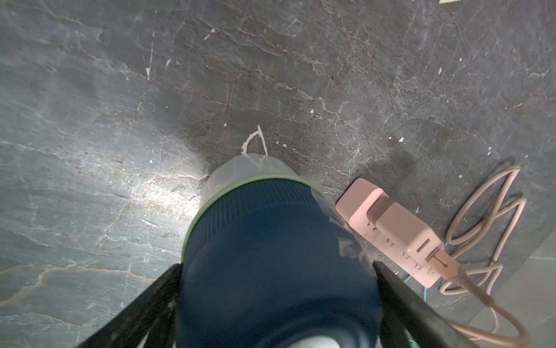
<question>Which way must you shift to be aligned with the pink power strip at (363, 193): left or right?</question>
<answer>My answer: right.</answer>
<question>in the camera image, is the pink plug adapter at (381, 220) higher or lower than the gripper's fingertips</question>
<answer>The pink plug adapter at (381, 220) is higher in the camera image.</answer>
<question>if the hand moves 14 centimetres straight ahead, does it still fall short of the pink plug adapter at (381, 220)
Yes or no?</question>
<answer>No.</answer>
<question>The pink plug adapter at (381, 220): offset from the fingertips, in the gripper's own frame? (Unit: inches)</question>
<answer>It's 3.5 inches to the right, 1.1 inches down and 2.7 inches forward in the gripper's frame.</answer>
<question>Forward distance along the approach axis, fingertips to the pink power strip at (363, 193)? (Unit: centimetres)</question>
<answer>That'd be 9.0 centimetres.</answer>
